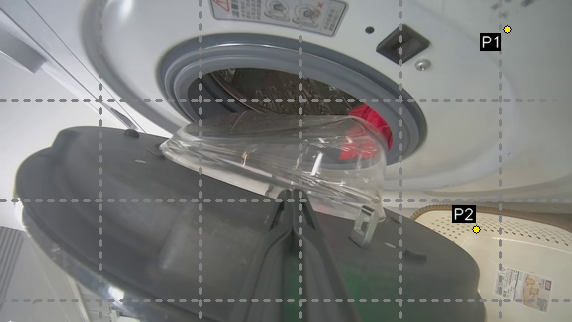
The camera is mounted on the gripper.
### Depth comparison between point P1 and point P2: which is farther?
point P2

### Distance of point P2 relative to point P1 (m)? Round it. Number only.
0.40

